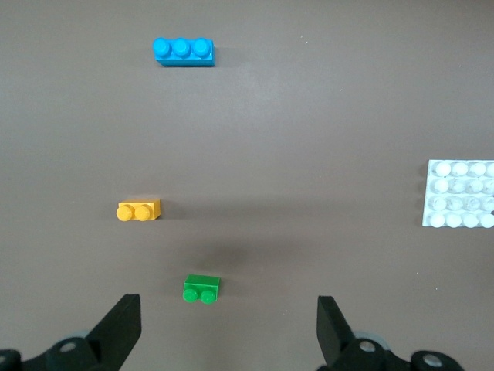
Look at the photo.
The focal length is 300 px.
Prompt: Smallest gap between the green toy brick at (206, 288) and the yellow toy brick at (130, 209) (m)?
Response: 0.13

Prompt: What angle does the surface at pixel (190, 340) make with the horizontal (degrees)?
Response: 0

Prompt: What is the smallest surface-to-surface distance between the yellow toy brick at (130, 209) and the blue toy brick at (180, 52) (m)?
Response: 0.23

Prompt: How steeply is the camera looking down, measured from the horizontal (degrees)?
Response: 82

